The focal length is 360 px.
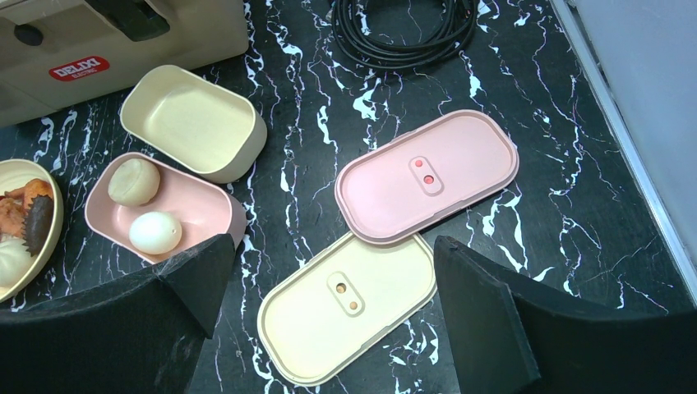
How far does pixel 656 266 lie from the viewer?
311 mm

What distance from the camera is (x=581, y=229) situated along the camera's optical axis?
33.2 cm

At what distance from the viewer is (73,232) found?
0.454 metres

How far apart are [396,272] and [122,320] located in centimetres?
29.4

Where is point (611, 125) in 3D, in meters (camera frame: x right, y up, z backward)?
(0.264, 0.075, -0.356)

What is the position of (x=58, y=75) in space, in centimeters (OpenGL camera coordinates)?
(-37.2, 16.1, -45.2)

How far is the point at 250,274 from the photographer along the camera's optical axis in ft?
1.270

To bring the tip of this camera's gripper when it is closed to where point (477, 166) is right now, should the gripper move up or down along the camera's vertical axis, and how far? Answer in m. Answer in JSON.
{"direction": "up", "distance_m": 0.053}

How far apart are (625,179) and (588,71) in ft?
0.410

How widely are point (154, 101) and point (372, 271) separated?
0.370 meters

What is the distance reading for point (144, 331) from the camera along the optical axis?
0.084 metres

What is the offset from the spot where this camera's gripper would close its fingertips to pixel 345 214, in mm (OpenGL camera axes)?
(4, 3, -213)

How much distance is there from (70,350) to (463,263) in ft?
0.322

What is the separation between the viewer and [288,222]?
1.300 ft

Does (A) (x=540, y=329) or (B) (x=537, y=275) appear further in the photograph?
(B) (x=537, y=275)

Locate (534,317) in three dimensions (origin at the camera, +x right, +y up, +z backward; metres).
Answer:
(0.037, -0.023, -0.070)

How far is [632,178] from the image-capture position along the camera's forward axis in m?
0.336

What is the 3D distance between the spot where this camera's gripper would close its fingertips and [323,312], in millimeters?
224

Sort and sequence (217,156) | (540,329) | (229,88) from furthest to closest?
(229,88) > (217,156) > (540,329)

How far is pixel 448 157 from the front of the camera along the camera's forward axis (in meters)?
0.372

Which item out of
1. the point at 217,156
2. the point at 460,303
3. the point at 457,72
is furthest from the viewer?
the point at 217,156

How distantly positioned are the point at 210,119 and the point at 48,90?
232 millimetres

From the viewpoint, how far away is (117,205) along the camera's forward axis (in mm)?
439

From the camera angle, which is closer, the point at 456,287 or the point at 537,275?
the point at 456,287

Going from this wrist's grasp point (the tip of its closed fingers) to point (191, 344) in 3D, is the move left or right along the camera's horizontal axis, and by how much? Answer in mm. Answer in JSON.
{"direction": "left", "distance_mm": 41}

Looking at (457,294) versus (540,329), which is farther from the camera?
(457,294)

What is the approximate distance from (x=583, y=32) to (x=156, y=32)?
0.483m
